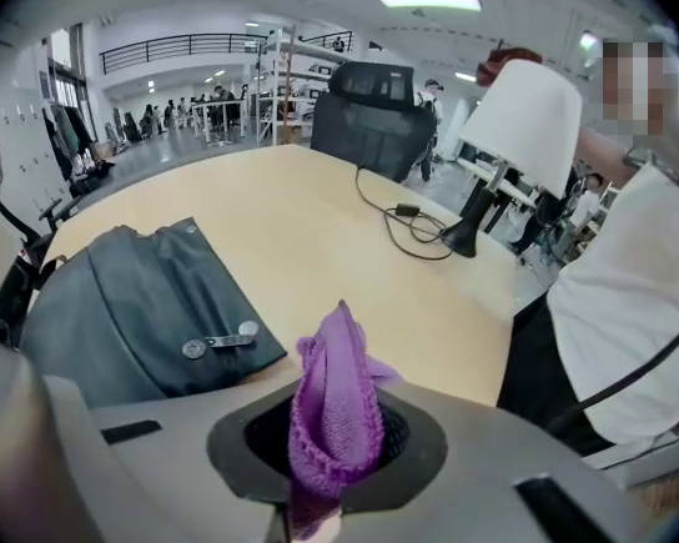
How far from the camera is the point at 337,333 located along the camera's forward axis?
101 mm

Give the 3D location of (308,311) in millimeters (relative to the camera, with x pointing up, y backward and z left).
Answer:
(-49, -227, 38)

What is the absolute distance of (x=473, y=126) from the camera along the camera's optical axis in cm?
24.9

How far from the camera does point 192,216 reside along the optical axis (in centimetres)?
32.0

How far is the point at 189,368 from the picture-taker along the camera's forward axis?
0.133 metres

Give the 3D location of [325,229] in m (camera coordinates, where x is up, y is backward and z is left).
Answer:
(0.080, -0.350, 0.027)

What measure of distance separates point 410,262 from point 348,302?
15.0 cm

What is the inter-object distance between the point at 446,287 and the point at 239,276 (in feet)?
1.076

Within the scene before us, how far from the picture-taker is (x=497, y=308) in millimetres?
289

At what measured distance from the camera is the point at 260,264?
10.43 inches

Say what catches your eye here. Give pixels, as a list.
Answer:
- backpack (126, 312)
- purple cloth (336, 392)

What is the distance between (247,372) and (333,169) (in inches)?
25.27

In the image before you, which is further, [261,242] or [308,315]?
[261,242]

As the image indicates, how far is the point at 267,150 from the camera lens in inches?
27.59

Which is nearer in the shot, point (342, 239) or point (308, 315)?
point (308, 315)

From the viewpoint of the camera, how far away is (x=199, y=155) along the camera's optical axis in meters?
2.419

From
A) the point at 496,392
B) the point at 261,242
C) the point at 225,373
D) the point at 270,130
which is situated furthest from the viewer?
the point at 270,130

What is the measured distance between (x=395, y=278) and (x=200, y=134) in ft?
15.910
